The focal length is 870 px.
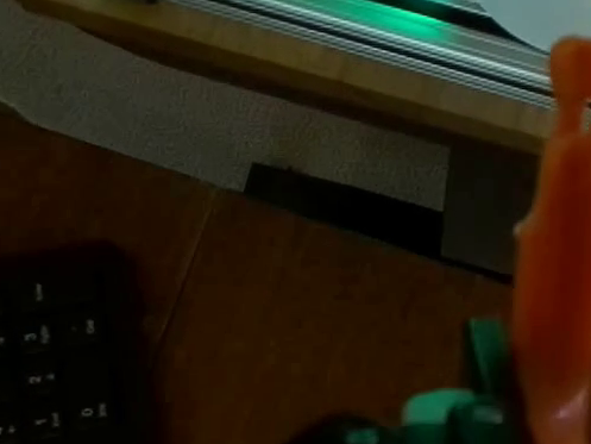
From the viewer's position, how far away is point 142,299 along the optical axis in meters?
0.413

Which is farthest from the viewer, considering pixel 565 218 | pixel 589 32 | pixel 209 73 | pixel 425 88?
pixel 209 73

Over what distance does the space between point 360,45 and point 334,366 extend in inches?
6.52

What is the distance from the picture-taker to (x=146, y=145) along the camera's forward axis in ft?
4.051

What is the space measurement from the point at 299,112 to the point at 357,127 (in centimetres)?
8.3

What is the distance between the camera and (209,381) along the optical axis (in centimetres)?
40.1

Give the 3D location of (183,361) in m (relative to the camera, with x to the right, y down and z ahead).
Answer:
(-0.051, 0.064, 0.404)

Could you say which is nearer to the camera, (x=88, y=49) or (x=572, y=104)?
(x=572, y=104)

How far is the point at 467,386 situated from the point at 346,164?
1.047 m

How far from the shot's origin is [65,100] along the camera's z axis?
1269 millimetres

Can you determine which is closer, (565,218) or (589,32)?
(565,218)

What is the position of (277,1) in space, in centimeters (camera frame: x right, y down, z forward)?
(-0.8, -10.8, 44.2)

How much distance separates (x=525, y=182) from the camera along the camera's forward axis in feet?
1.896

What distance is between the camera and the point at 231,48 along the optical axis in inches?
18.79

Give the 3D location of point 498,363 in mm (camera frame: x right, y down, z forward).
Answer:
(34, 24, 142)

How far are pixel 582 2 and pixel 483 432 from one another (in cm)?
29.6

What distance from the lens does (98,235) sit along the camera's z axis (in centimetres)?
42.4

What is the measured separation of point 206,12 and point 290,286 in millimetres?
164

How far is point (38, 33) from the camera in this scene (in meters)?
1.298

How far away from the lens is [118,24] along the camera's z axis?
1.622 ft

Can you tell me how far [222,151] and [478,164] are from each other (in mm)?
677

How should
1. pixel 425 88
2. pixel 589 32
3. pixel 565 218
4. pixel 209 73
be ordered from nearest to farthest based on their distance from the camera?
1. pixel 565 218
2. pixel 589 32
3. pixel 425 88
4. pixel 209 73

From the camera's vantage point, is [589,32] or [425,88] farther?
[425,88]
